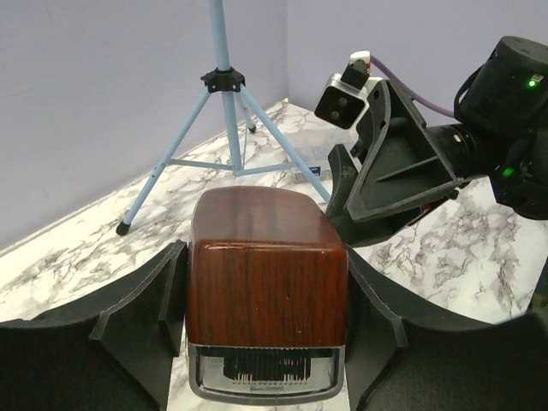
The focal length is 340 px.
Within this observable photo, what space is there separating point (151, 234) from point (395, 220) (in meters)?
0.46

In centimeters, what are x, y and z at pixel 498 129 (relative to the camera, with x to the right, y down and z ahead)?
(18.7, -6.7, 27.9)

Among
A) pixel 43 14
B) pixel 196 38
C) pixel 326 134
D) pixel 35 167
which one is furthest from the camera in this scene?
pixel 326 134

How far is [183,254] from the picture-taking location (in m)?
0.13

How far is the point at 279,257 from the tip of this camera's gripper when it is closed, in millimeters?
47

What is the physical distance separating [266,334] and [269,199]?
0.208 ft

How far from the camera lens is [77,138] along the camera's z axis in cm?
60.9

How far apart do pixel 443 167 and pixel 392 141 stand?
0.04m

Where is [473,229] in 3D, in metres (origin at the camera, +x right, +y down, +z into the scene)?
(0.349, 0.036, 0.589)

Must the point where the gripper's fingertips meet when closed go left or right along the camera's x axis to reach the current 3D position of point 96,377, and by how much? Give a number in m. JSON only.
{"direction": "left", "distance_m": 0.031}

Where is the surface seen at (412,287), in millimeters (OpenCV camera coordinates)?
(206, 118, 509)

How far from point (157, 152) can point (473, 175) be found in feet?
2.10

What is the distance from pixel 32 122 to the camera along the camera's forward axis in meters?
0.55

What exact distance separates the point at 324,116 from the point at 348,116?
0.083ft

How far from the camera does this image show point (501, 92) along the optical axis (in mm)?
261

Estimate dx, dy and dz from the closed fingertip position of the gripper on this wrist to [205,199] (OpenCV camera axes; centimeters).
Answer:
(-2.4, -2.3, -0.5)

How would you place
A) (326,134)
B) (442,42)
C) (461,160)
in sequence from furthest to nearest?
(326,134) > (442,42) > (461,160)

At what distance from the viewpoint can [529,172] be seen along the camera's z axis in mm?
285

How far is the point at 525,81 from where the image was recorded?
0.25m

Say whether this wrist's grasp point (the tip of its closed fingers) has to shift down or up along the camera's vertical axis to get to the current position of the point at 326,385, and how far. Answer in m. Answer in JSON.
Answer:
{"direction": "down", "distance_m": 0.037}

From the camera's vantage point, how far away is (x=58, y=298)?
1.682 ft

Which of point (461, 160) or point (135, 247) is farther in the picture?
point (135, 247)

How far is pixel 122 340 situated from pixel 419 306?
7.2 centimetres

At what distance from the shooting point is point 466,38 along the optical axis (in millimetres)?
623

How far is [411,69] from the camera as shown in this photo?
0.72 metres

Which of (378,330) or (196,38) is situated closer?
(378,330)
